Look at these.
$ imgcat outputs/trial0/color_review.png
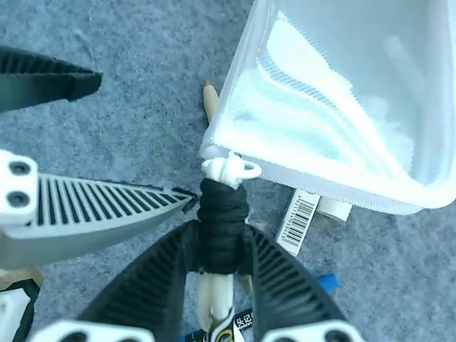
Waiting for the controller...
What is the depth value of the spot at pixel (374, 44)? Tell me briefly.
About 22.4 centimeters from the camera.
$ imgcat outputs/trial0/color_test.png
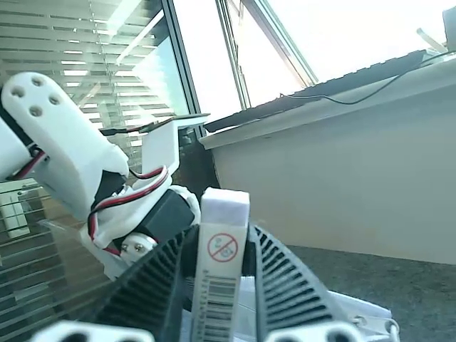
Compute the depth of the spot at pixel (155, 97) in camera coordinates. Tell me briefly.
I'd say 78.5 centimeters.
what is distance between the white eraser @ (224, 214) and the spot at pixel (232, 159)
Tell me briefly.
roughly 64.3 centimeters
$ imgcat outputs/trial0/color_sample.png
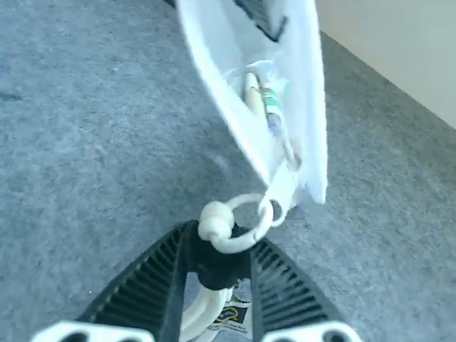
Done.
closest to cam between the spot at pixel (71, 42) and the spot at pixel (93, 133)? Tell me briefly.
Should be the spot at pixel (93, 133).
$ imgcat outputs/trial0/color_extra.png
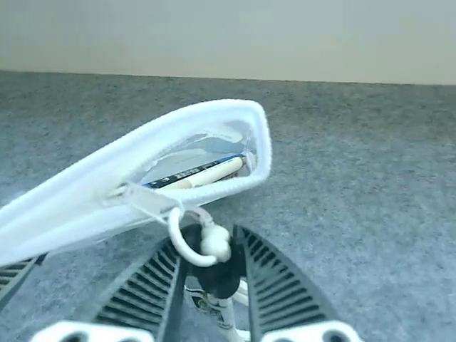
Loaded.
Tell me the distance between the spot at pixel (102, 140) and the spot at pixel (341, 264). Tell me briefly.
It comes to 30.1 centimeters.
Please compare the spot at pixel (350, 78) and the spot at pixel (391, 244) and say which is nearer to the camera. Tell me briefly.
The spot at pixel (391, 244) sits closer.
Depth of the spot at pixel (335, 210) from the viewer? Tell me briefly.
Estimated at 28.2 centimeters.
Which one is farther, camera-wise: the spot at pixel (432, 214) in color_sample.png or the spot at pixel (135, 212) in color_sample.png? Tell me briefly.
the spot at pixel (432, 214) in color_sample.png
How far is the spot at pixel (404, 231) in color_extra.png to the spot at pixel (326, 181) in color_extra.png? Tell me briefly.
Straight line: 7.8 centimeters.
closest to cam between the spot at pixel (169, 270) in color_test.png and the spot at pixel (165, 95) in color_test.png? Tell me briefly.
The spot at pixel (169, 270) in color_test.png, I think.
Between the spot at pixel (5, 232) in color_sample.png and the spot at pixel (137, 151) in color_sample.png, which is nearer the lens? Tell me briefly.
The spot at pixel (5, 232) in color_sample.png.
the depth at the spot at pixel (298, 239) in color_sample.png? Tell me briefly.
I'd estimate 26.8 centimeters.
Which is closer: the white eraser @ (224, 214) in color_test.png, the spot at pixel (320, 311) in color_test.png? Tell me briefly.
The spot at pixel (320, 311) in color_test.png, it seems.
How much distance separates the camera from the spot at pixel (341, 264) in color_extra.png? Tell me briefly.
The spot at pixel (341, 264) in color_extra.png sits about 24.6 centimeters away.
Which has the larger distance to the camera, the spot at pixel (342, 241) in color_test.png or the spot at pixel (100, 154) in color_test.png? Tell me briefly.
The spot at pixel (342, 241) in color_test.png is further away.
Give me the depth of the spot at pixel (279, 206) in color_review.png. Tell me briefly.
I'd say 21.1 centimeters.
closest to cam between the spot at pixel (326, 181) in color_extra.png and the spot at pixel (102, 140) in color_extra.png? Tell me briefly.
The closer one is the spot at pixel (326, 181) in color_extra.png.
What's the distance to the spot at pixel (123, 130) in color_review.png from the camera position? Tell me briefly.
Close to 21.5 centimeters.
